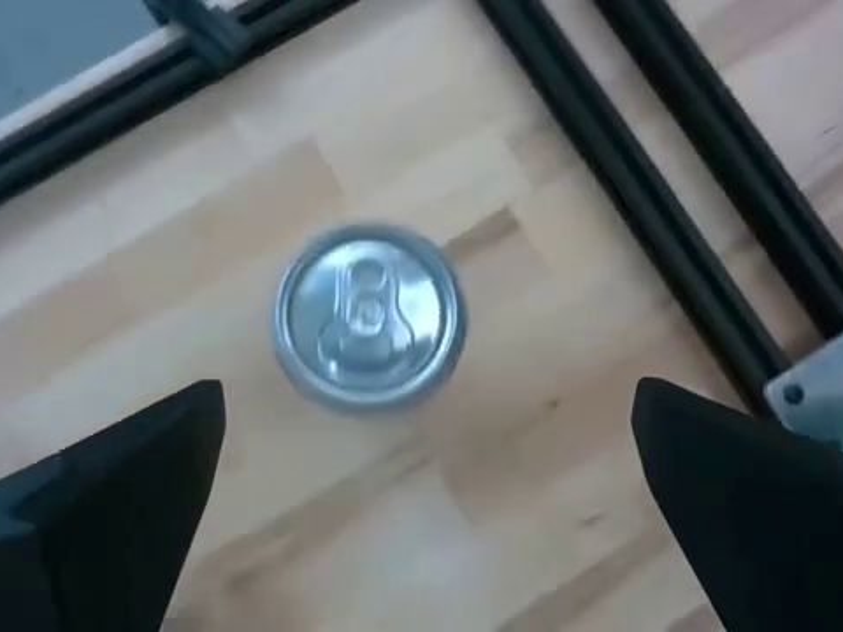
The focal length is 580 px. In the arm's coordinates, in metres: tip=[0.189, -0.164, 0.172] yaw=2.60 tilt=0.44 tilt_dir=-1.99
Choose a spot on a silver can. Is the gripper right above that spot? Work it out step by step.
Silver can: at (371, 309)
Spot straight below the gripper: (428, 392)
Offset right in the image ≈ -0.018 m
Offset up in the image ≈ 0.026 m
Image right, in the arm's axes = (cos(yaw), sin(yaw)) = (cos(2.60), sin(2.60)) = (-0.857, 0.516)
Image up, in the arm's axes = (-sin(yaw), cos(yaw)) = (-0.516, -0.857)
Move = offset right × image right + offset up × image up = -0.018 × (-0.857, 0.516) + 0.026 × (-0.516, -0.857) = (0.002, -0.032) m
New position = tip + move = (0.189, -0.164) + (0.002, -0.032) = (0.191, -0.196) m
Length of the move = √(0.002² + (-0.032)²) = 0.032 m
Lined up (within 0.02 m)? 0.032 ≥ 0.02, so no
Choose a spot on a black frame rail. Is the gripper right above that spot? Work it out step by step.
Black frame rail: at (749, 353)
Spot straight below the gripper: (428, 392)
Offset right in the image ≈ 0.162 m
Offset up in the image ≈ 0.014 m
Image right, in the arm's axes = (cos(yaw), sin(yaw)) = (cos(2.60), sin(2.60)) = (-0.857, 0.516)
Image up, in the arm's axes = (-sin(yaw), cos(yaw)) = (-0.516, -0.857)
Move = offset right × image right + offset up × image up = 0.162 × (-0.857, 0.516) + 0.014 × (-0.516, -0.857) = (-0.146, 0.072) m
New position = tip + move = (0.189, -0.164) + (-0.146, 0.072) = (0.043, -0.092) m
Length of the move = √((-0.146)² + 0.072²) = 0.163 m
Lined up (within 0.02 m)? 0.163 ≥ 0.02, so no
